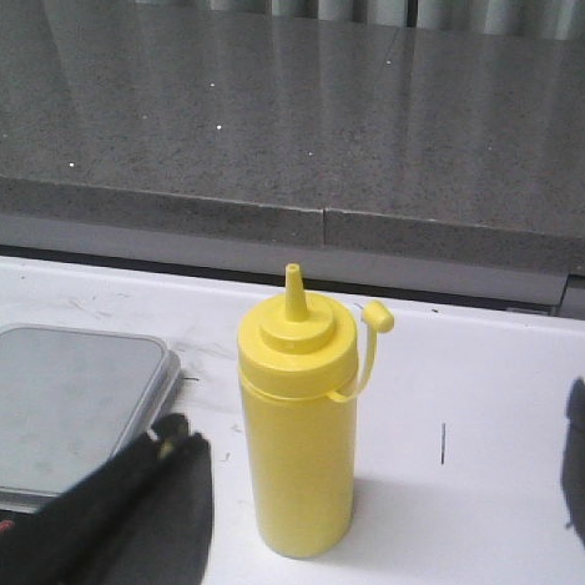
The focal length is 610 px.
How far in front of the end effector tip, along its axis, is the bottle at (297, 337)? I need it in inches.
The remaining forward travel before the fingers are even with the bottle is 6.5 inches.
Where's the bottle relative to the claw, left or right?
Relative to the end effector, the bottle falls on the left.
